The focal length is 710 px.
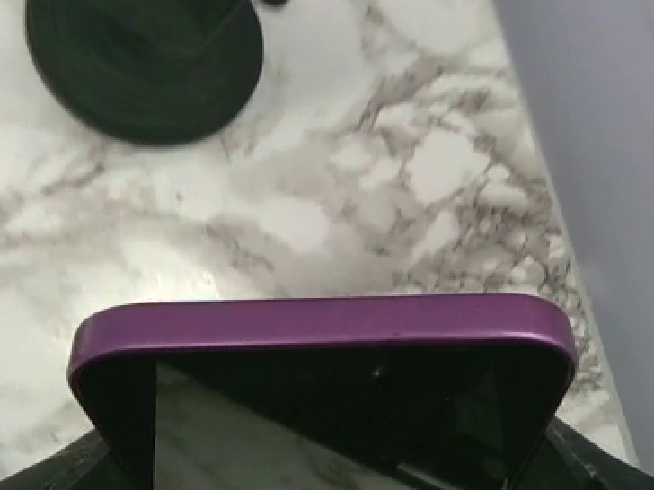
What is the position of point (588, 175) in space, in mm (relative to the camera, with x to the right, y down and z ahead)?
(172, -46, 462)

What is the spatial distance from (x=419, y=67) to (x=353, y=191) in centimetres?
9.1

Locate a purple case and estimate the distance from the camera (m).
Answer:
(324, 428), 0.104 m

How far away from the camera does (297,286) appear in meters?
0.377

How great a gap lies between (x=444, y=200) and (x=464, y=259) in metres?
0.037

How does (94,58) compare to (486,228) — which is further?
(486,228)

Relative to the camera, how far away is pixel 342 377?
9.2 cm

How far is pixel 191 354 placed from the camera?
0.088 m

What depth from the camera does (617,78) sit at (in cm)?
42.7

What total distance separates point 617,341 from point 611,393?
0.116ft

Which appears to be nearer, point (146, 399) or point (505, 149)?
point (146, 399)

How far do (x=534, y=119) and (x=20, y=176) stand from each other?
12.38 inches

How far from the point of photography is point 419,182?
41.7 centimetres

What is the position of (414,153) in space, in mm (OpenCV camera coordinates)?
(51, -53, 418)

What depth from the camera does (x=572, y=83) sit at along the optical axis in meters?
0.457

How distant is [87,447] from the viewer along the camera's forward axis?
0.383 feet

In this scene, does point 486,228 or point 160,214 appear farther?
point 486,228

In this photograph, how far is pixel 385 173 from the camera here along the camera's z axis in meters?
0.409
